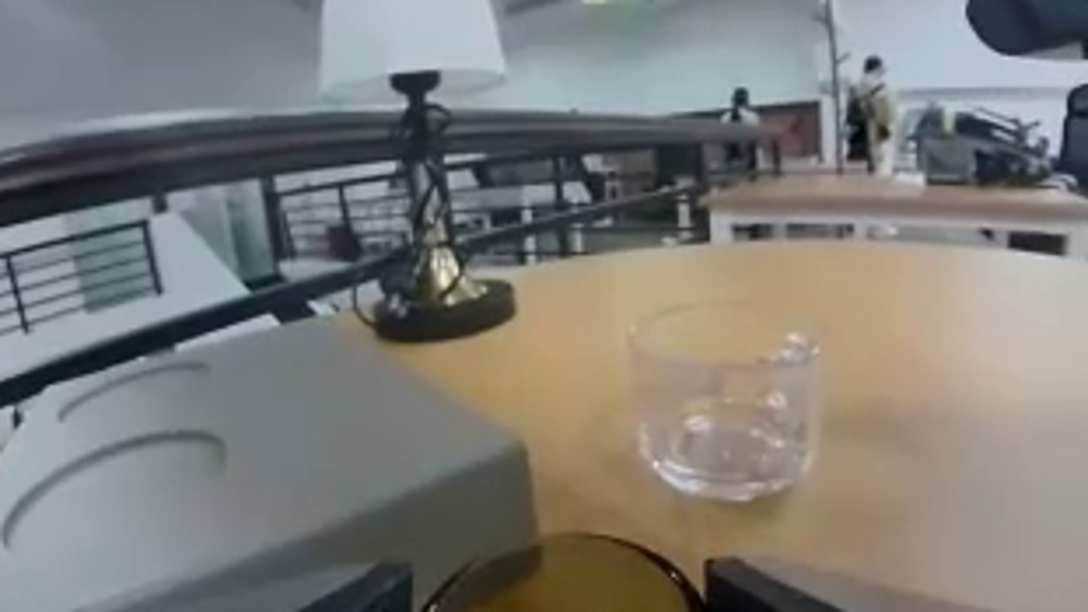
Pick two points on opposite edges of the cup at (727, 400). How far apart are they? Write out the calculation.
True size: about 6.5 cm
Endpoints: (638, 400), (816, 400)
Apparent size = 816 - 638 = 178 px
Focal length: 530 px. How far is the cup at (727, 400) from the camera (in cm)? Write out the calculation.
Depth = focal length * true size / apparent size = 530 * 6.5 / 178 = 19.4 cm
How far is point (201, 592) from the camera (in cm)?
10.1
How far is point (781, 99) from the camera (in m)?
5.717
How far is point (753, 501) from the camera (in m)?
0.186
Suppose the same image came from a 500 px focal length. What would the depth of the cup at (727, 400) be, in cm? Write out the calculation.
Depth = focal length * true size / apparent size = 500 * 6.5 / 178 = 18.3 cm
